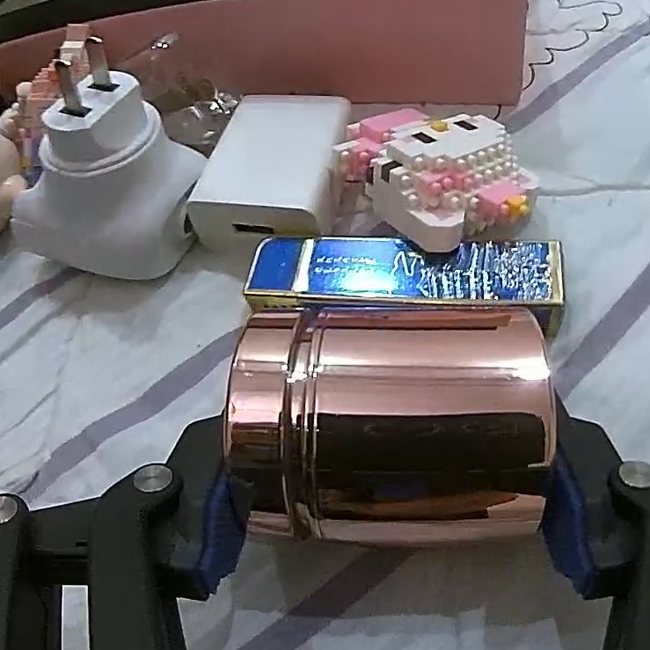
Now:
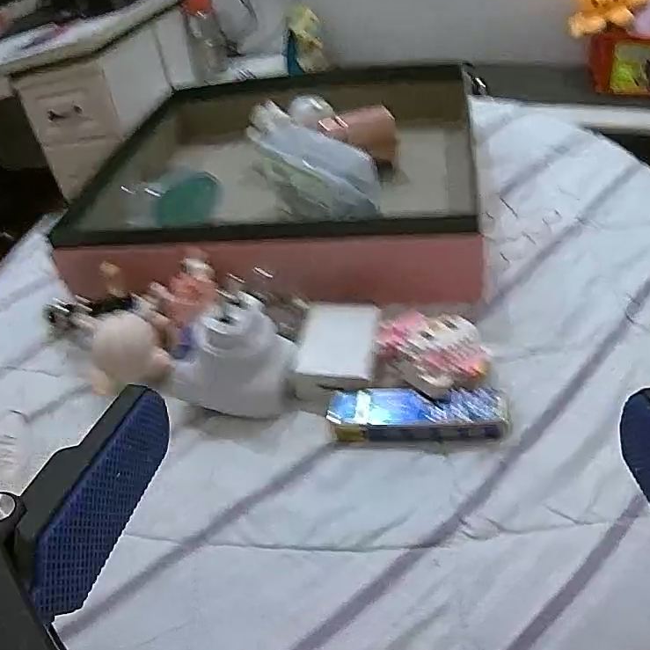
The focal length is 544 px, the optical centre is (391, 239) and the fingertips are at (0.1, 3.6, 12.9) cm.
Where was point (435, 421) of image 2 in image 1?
[433, 297]
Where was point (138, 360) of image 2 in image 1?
out of view
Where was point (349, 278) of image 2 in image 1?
[306, 58]
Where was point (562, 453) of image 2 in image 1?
out of view
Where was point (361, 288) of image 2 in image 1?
[323, 75]
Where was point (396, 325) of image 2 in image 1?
[374, 127]
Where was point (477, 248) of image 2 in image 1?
[513, 9]
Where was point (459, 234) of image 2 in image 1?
out of view
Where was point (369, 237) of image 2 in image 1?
out of view
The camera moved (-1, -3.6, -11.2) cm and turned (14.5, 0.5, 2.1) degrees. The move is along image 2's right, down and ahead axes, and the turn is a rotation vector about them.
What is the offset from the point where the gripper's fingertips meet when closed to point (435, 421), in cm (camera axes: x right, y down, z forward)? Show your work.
In image 1: (433, 297)
Lens distortion: too large to triangulate
Depth: about 23.0 cm
Right of the camera: about 2.0 cm
Down from the camera: about 8.1 cm
From the fingertips = (right, down, depth) - fingertips = (2.0, 8.1, 23.0) - (0.1, 3.6, 12.9) = (1.9, 4.5, 10.1) cm
Is that point where the fingertips would close? no
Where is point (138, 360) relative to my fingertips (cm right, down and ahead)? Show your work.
In image 1: out of view, so can't triangulate
Depth: about 25.8 cm
Right of the camera: about -13.2 cm
Down from the camera: about 6.3 cm
From the fingertips = (right, down, depth) - fingertips = (-13.2, 6.3, 25.8) - (0.1, 3.6, 12.9) = (-13.3, 2.7, 12.9) cm
Is that point where the fingertips would close? no
